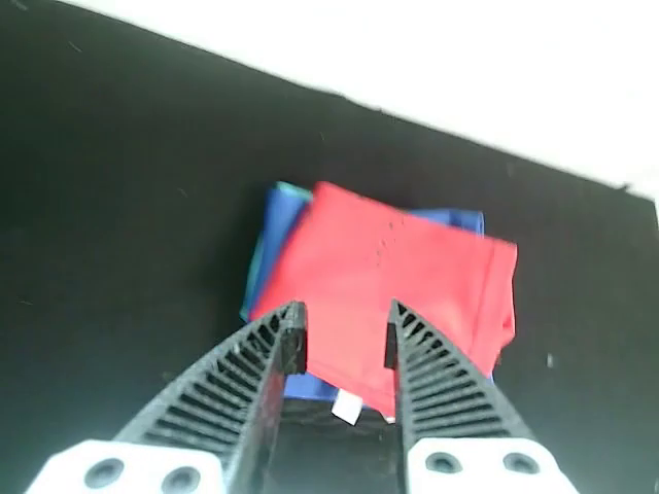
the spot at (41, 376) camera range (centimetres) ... 30.5
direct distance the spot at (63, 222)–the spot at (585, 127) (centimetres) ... 47.5
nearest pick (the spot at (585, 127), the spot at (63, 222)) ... spot at (63, 222)
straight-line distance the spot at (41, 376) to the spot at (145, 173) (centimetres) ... 16.6
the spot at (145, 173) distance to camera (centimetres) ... 37.6
